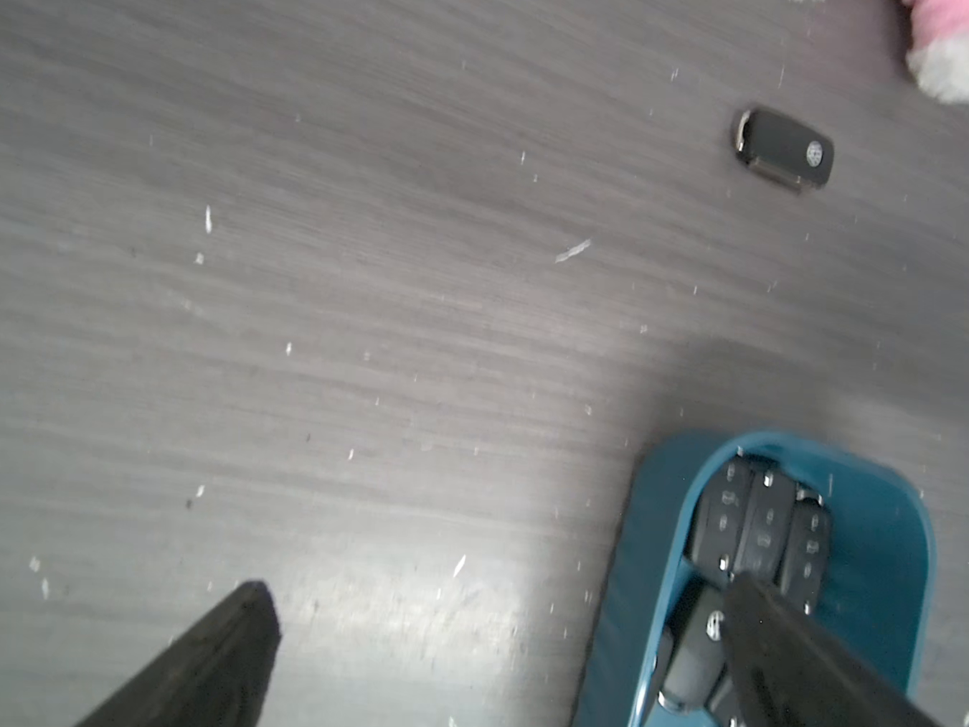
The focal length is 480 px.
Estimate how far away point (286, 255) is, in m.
0.236
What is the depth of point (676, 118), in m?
0.295
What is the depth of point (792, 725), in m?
0.078
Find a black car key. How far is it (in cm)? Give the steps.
Location: (785, 151)
Edge pixels: (736, 128), (831, 170)
Span in the image = √((831 − 736)² + (170 − 128)²) = 104 px
True span ≈ 6.8 cm
Distance = focal length × true span / span in the image = 480 × 6.8 / 104 = 31.4 cm
